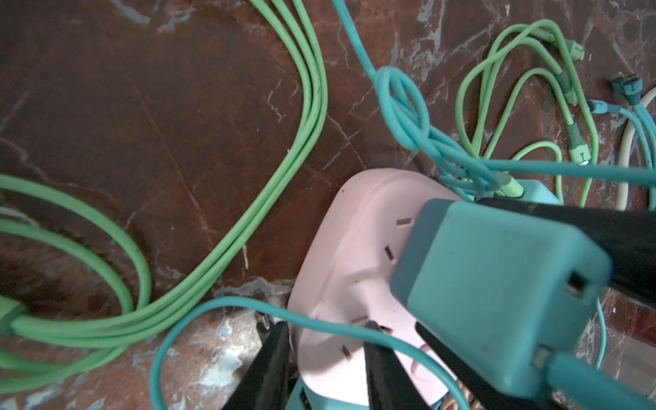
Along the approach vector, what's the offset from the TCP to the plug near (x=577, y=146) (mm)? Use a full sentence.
The fingertips would draw even with the plug near (x=577, y=146) after a forward move of 116 mm.
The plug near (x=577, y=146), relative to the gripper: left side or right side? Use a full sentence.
Horizontally, the plug near (x=577, y=146) is offset from the gripper to the right.
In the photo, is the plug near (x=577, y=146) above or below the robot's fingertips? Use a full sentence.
The plug near (x=577, y=146) appears above the robot's fingertips in the photo.
